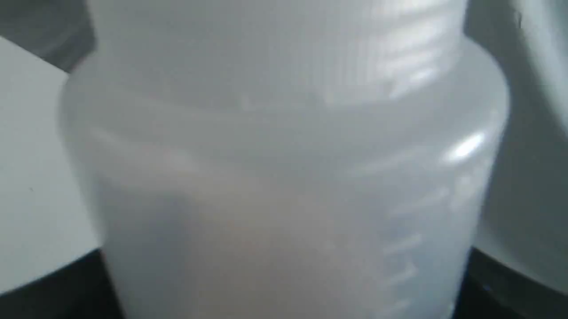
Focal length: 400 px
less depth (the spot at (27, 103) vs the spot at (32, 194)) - The spot at (32, 194)
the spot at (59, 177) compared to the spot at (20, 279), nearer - The spot at (20, 279)
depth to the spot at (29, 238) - 34.6 centimetres
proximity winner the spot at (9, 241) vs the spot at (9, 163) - The spot at (9, 241)
